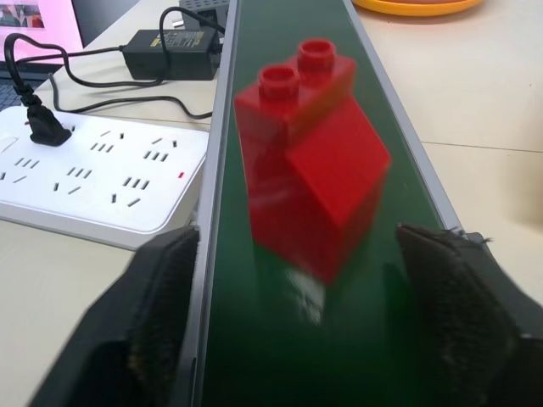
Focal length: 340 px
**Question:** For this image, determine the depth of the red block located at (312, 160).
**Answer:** Close to 89 mm.

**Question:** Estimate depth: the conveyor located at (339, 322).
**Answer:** That's 97 mm.

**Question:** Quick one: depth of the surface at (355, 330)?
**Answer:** Its depth is about 95 mm.

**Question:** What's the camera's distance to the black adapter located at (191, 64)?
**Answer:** Somewhere near 323 mm.

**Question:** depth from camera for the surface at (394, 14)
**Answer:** Looks like 415 mm.

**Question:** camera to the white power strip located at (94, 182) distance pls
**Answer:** 209 mm, roughly.

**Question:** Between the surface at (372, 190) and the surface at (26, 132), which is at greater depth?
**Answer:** The surface at (26, 132) is the more distant one.

